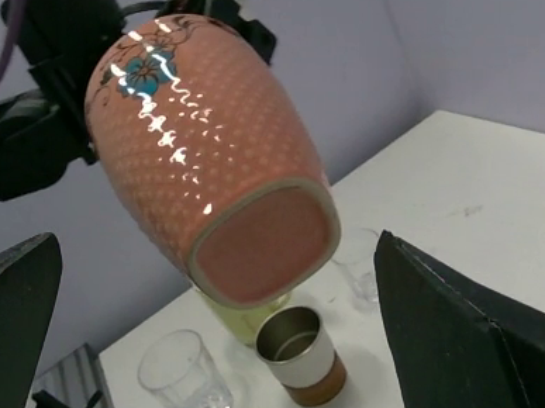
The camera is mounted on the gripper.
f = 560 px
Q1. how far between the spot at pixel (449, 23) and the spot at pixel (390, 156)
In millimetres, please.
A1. Best guess: 227 millimetres.

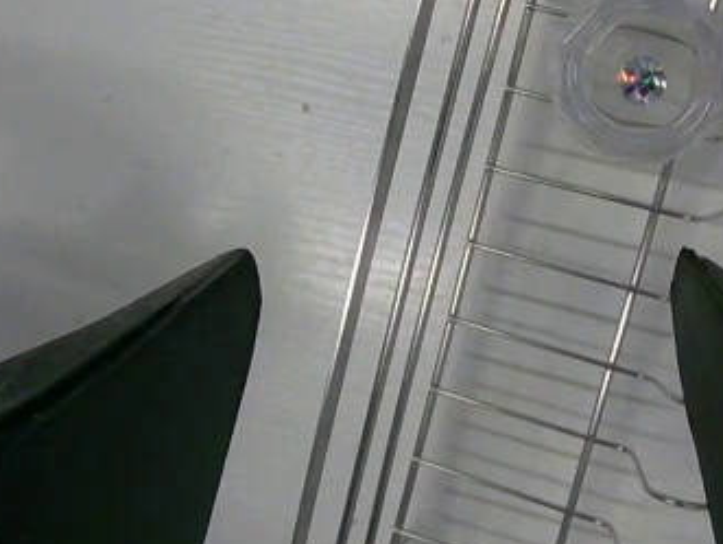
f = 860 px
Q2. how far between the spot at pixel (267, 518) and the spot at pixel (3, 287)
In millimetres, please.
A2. Best guess: 157 millimetres.

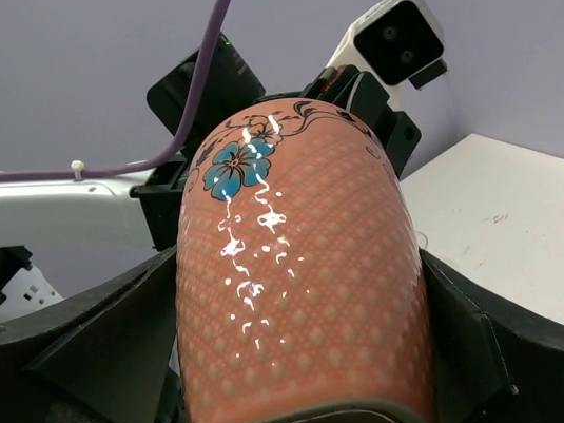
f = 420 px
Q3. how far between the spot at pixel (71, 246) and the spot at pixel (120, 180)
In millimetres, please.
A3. Best guess: 483 millimetres.

